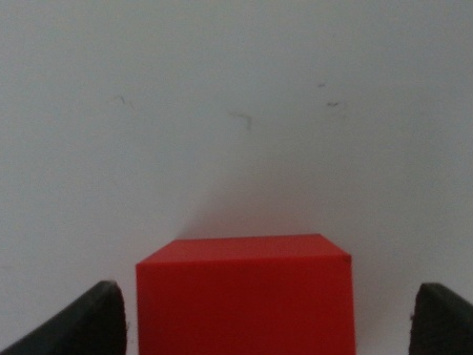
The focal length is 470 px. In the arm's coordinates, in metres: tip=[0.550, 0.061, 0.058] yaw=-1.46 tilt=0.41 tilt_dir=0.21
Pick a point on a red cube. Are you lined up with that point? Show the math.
Red cube: at (246, 305)
Spot straight below the gripper: (270, 315)
Error right in the image: about -0.006 m
Error up in the image: about 0.004 m
Image right, in the arm's axes = (cos(yaw), sin(yaw)) = (cos(-1.46), sin(-1.46)) = (0.111, -0.994)
Image up, in the arm's axes = (-sin(yaw), cos(yaw)) = (0.994, 0.111)
Move = error right * image right + error up * image up = -0.006 * (0.111, -0.994) + 0.004 * (0.994, 0.111) = (0.003, 0.006) m
Target = tip + move = (0.550, 0.061) + (0.003, 0.006) = (0.553, 0.067) m
Length of the move = sqrt(0.003^2 + 0.006^2) = 0.007 m
Lined up (within 0.02 m)? 0.007 < 0.02, so yes
